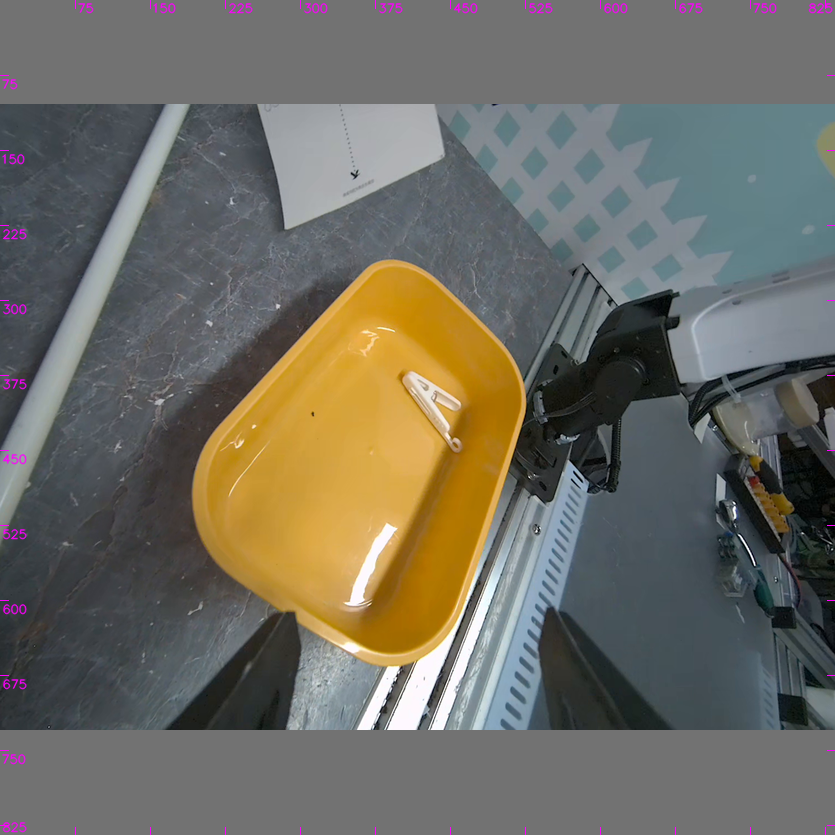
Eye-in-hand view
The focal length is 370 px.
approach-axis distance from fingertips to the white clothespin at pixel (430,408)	23.2 centimetres.
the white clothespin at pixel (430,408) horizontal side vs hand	Right.
